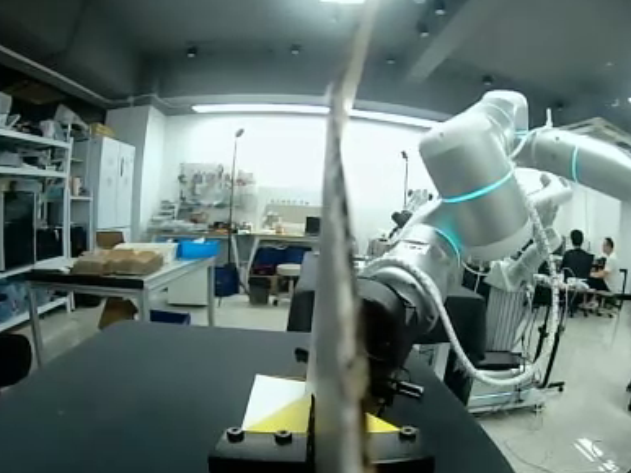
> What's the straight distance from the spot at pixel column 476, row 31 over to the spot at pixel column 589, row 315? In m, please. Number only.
4.02
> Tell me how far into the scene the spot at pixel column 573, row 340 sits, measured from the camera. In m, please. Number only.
2.74
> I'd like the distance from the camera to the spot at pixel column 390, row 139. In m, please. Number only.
4.94
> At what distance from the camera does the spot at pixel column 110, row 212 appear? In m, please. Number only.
3.54
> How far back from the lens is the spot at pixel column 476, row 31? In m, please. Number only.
3.10
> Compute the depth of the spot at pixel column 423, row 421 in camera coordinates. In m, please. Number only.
0.40
